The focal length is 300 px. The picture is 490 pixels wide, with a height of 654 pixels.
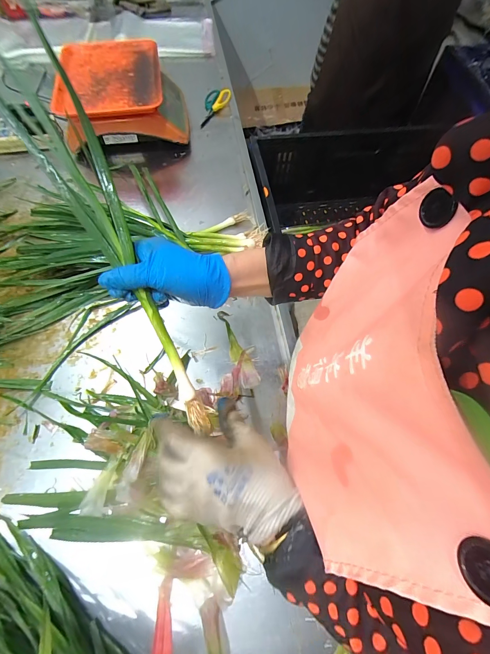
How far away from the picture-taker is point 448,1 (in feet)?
2.39

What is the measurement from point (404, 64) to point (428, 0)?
13.2 centimetres

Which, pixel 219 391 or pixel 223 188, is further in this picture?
pixel 223 188

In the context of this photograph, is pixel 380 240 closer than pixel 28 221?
Yes

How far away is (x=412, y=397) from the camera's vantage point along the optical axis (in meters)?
0.15

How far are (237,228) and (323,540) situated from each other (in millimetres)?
603

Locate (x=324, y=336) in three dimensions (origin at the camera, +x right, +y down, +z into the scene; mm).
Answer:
(76, 9, 286)

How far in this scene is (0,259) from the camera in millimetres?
586

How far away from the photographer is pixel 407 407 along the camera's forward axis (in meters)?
0.16

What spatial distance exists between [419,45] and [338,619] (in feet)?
3.92

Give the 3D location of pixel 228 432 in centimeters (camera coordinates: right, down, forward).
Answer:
(-1.7, 11.0, 31.2)

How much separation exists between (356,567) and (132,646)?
38.6 centimetres

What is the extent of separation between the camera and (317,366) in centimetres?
25.8

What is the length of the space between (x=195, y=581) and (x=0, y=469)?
13.02 inches

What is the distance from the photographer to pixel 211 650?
37.3cm

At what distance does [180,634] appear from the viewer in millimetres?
472

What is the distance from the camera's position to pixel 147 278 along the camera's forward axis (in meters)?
0.30

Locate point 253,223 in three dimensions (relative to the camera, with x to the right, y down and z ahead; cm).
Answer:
(2.0, -23.8, 69.0)

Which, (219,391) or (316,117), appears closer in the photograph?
(219,391)

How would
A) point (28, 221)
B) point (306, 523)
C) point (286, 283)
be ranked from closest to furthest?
1. point (306, 523)
2. point (286, 283)
3. point (28, 221)

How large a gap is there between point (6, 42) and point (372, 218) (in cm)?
135.9

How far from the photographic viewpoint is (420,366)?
0.473 feet

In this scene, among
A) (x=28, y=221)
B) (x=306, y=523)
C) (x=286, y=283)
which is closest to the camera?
(x=306, y=523)
